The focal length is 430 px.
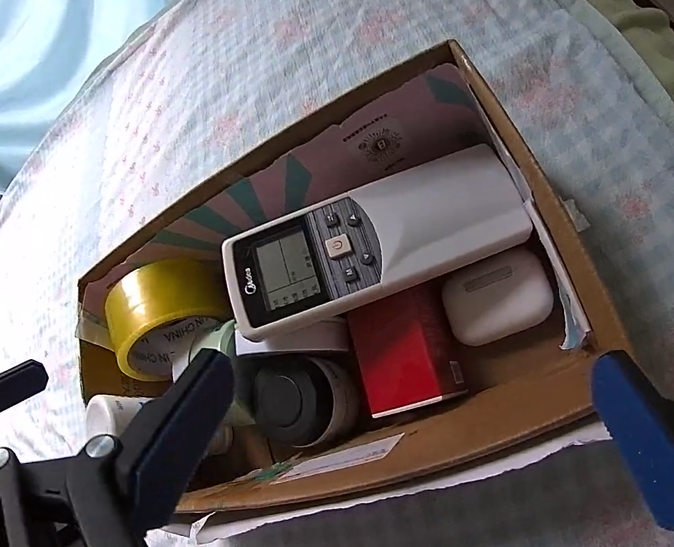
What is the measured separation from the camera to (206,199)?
0.239 meters

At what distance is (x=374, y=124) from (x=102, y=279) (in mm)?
232

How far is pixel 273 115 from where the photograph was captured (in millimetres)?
362

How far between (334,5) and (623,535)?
487mm

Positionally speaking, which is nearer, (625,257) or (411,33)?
(625,257)

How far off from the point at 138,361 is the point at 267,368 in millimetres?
105

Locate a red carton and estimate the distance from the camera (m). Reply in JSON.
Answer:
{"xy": [404, 348], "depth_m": 0.209}

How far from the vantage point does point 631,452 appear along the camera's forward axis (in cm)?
7.7

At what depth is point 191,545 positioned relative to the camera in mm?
309

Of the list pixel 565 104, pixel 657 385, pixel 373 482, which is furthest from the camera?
pixel 565 104

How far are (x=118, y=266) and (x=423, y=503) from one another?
254mm

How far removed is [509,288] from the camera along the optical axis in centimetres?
20.8

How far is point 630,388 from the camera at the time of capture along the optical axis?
8.1 cm

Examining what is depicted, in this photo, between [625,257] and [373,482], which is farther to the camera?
[625,257]

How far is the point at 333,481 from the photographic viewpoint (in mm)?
163

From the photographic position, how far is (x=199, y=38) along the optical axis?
1.595ft

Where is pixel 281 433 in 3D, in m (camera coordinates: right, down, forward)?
(-0.034, 0.092, 0.235)

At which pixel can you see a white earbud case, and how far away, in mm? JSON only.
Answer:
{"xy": [496, 294], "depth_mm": 210}

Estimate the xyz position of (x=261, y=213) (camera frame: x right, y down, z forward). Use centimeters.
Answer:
(-4.7, -3.6, 25.8)
